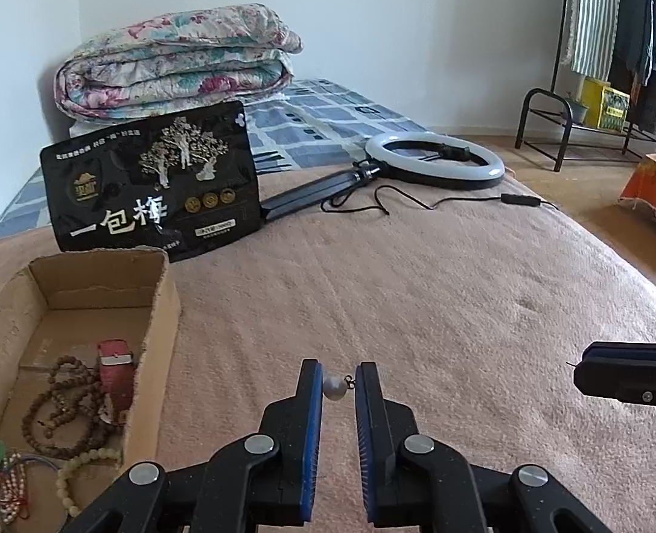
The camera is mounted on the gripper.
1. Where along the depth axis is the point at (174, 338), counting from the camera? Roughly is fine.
approximately 29cm
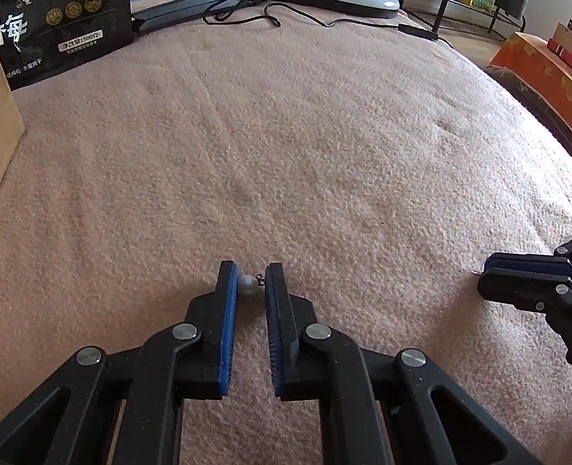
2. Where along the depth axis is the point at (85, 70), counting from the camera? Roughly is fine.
approximately 20cm
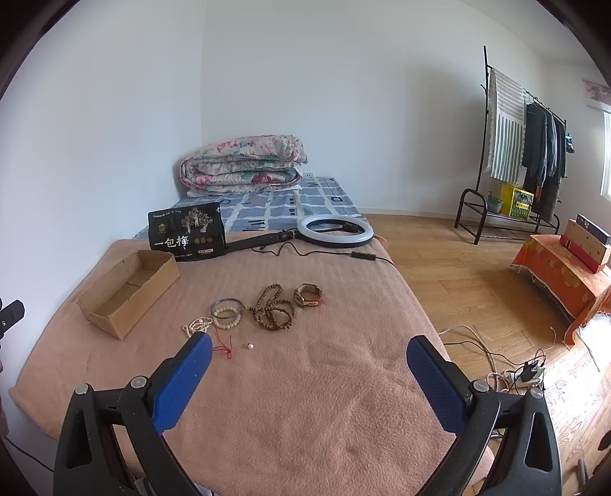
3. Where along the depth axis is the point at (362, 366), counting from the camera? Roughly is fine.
approximately 34cm
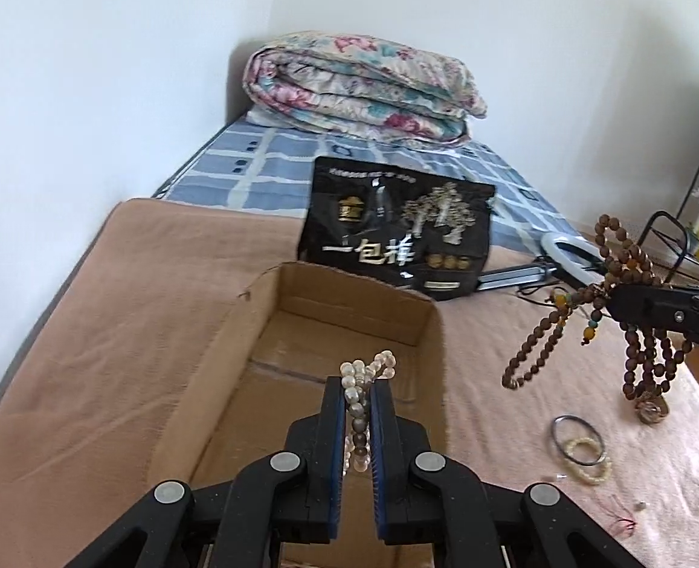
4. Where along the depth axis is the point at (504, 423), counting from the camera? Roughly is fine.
approximately 32cm
